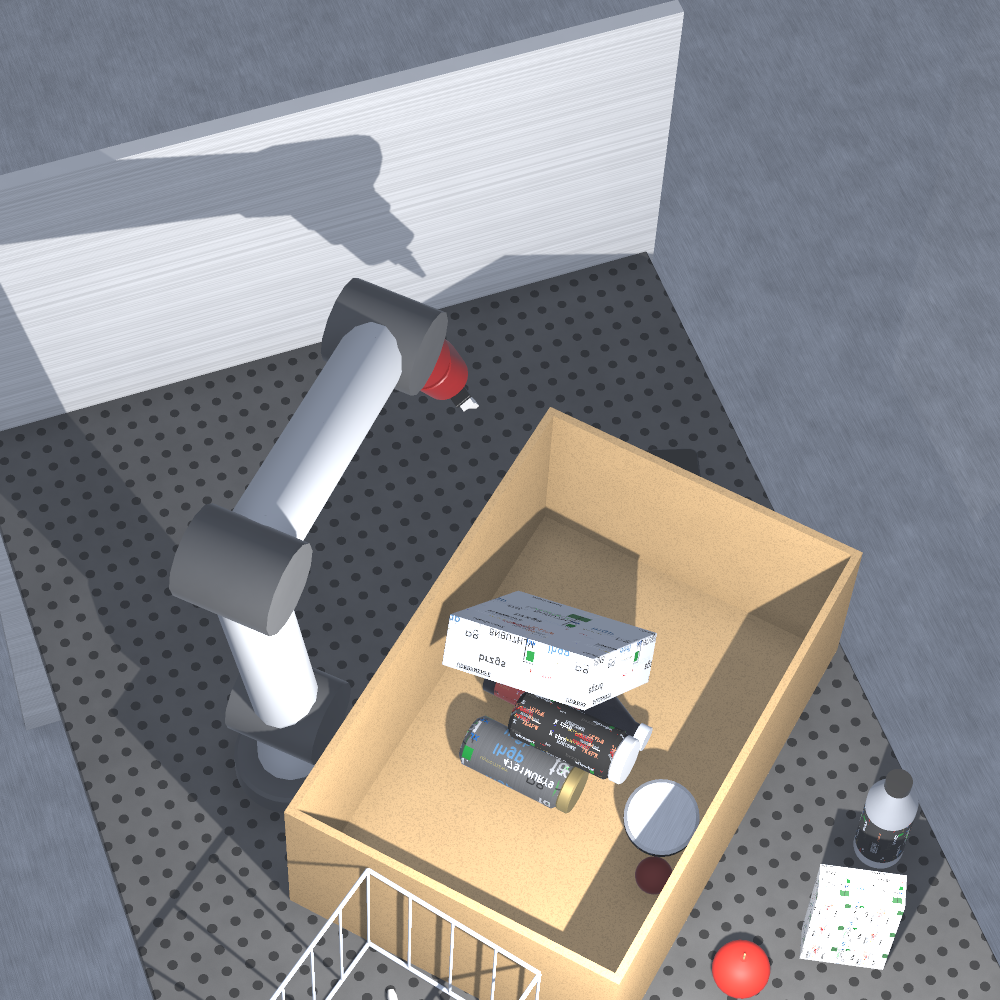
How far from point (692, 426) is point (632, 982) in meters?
0.824

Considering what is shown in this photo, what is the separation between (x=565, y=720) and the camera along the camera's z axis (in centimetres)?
327.5

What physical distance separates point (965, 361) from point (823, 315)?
9.35 inches

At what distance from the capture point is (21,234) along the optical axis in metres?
3.305

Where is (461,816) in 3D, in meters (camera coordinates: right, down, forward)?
(-0.044, 0.362, 3.333)

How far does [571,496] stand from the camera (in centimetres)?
349.0

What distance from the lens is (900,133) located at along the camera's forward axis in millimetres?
4885

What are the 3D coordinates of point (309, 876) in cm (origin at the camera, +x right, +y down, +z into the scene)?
(-20.9, 41.2, 319.1)

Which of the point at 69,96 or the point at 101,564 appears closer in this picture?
the point at 101,564

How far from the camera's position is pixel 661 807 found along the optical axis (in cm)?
326.7

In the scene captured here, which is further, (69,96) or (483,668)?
(69,96)

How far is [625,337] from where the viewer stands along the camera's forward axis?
3708mm

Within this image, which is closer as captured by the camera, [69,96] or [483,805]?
[483,805]

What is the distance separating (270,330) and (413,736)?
1.883ft

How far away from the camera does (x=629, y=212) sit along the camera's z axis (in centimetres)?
369.8

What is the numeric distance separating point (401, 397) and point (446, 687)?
1.373 ft

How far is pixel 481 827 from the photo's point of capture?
3326 mm
